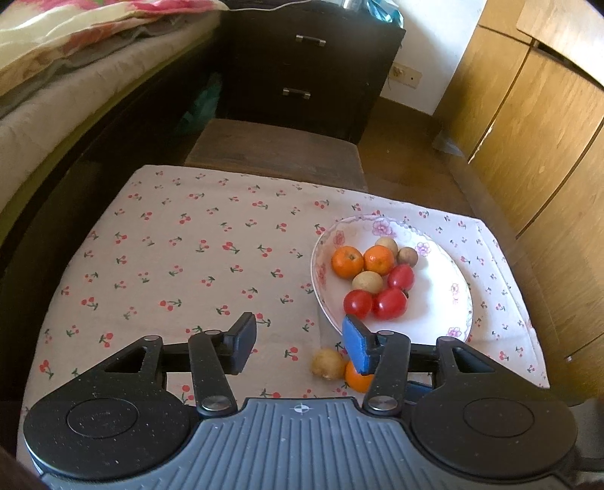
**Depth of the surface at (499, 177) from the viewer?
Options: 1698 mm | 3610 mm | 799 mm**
799 mm

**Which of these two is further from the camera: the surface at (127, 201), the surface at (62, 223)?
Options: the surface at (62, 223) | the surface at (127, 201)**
the surface at (127, 201)

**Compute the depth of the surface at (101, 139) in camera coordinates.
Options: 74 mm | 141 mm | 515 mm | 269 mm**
269 mm

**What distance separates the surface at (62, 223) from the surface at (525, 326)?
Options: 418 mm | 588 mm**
588 mm

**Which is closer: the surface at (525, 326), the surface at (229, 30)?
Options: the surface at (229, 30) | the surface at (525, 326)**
the surface at (525, 326)

